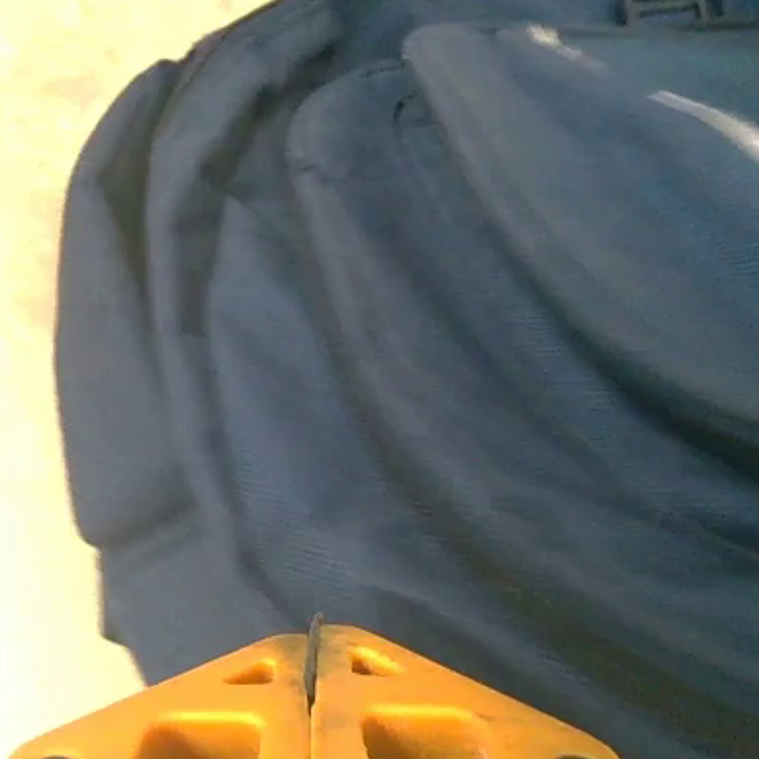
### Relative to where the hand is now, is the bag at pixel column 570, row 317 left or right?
Confirmed: right.

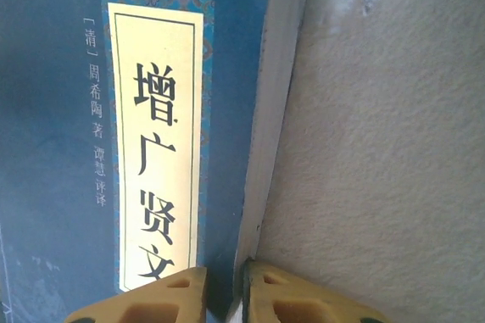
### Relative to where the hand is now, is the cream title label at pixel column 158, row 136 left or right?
Confirmed: left.

